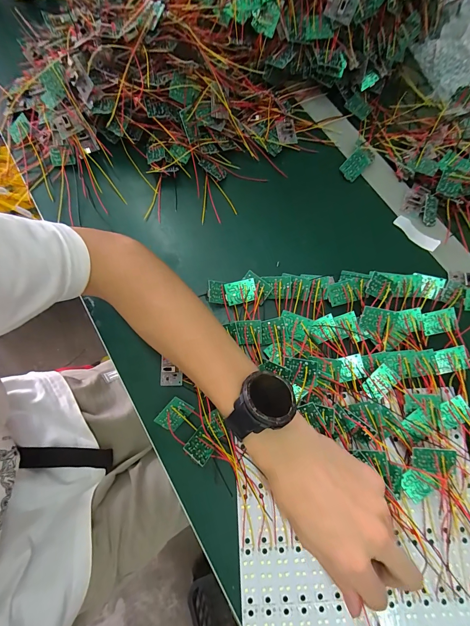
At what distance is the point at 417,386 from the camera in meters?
0.315

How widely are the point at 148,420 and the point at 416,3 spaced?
0.623 metres

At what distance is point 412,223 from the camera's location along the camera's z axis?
14.85 inches

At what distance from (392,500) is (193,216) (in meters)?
0.371

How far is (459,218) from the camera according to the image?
381 millimetres

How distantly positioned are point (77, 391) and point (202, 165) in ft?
1.206

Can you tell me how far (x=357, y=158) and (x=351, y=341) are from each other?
0.249 meters

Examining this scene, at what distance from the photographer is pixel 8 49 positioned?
1.484 feet

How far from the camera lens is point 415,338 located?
0.325m

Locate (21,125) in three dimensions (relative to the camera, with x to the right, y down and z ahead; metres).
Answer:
(-0.296, -0.260, 0.400)

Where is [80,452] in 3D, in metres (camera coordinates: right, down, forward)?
(-0.210, 0.191, 0.395)

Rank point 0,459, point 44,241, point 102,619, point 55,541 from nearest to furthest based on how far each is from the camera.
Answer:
point 44,241 → point 0,459 → point 55,541 → point 102,619

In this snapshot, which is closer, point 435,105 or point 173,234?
point 173,234

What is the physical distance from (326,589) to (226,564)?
0.094 meters

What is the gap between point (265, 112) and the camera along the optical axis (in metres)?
0.399

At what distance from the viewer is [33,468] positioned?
373mm

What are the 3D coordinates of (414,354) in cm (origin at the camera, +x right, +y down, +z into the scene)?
(19.3, 4.5, 31.1)

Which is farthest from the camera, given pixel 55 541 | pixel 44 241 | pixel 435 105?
pixel 435 105

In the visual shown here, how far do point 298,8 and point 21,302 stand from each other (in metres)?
0.493

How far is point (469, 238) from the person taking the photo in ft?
1.245

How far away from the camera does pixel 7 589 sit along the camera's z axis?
0.319 metres

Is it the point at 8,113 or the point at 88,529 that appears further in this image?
the point at 8,113

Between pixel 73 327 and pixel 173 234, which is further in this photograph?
pixel 73 327
